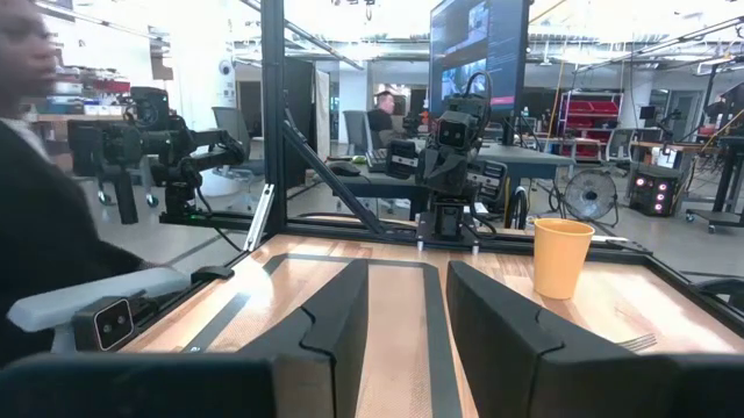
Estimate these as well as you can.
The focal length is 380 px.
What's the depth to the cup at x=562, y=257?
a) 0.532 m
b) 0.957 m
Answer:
a
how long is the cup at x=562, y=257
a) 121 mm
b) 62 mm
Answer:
a
